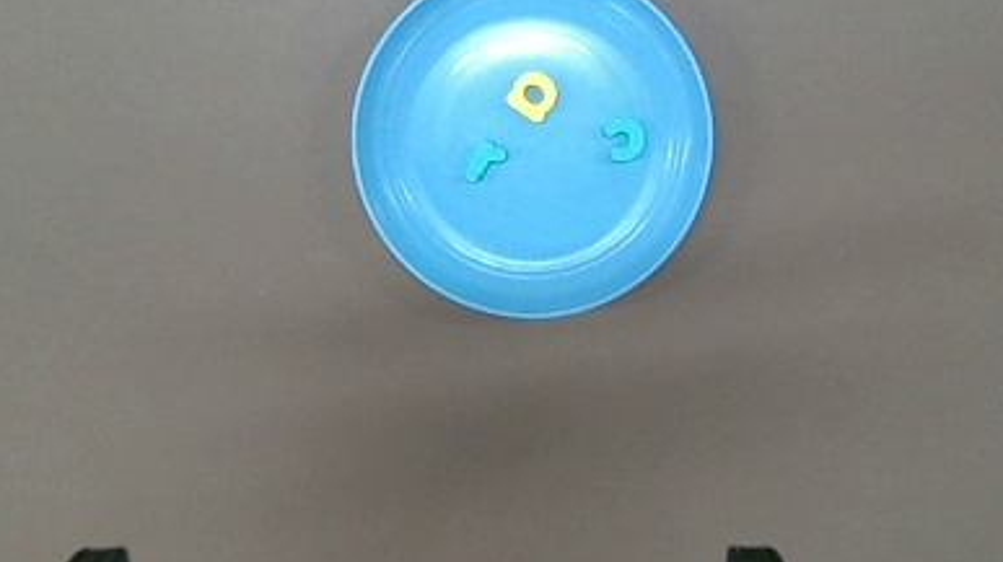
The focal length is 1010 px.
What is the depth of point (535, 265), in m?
0.57
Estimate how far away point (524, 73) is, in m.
0.56
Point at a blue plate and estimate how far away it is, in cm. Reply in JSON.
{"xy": [439, 231], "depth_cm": 57.2}
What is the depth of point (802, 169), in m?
0.57
